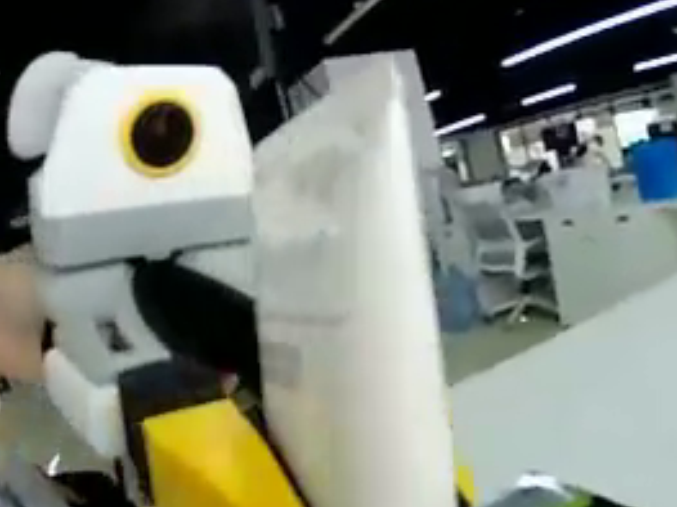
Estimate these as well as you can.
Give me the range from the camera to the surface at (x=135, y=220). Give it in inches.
6.4 inches.
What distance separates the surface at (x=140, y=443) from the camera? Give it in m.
0.102 meters.
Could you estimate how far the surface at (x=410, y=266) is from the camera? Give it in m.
0.076 meters.
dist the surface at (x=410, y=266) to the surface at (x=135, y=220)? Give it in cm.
11.5 centimeters.
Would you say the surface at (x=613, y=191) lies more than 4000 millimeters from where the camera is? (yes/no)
No.
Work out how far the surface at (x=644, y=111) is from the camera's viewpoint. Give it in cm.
491.3 centimeters.
